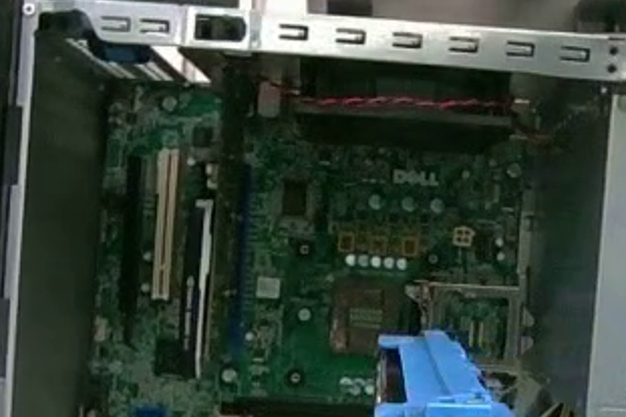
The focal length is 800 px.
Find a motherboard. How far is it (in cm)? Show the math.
Position in the image: (268, 246)
Edge pixels: (96, 285), (524, 317)
Size in the image = √((524 − 96)² + (317 − 285)²) = 429 px
Real size ≈ 24.7 cm
Depth = focal length × real size / size in the image = 800 × 24.7 / 429 = 46.1 cm
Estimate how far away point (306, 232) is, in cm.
46.6
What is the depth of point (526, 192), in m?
0.47
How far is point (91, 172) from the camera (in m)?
0.45
